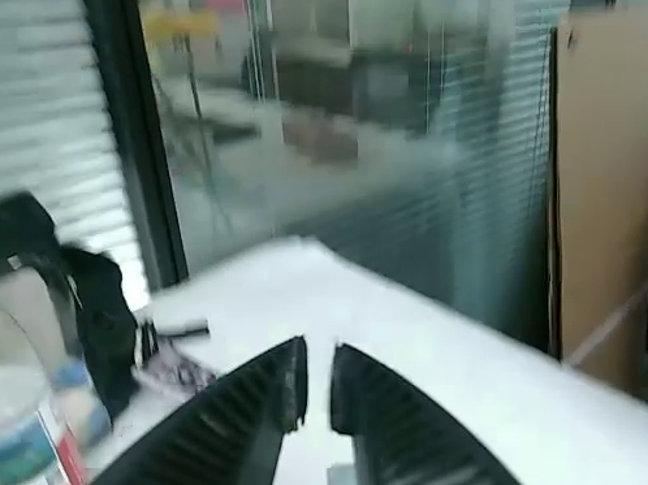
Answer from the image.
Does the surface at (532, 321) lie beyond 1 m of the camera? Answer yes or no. Yes.
